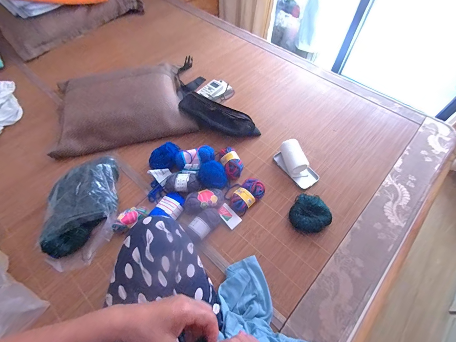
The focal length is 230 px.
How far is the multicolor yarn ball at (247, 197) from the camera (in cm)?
66.9
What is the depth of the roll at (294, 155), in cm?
72.4
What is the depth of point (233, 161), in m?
0.702
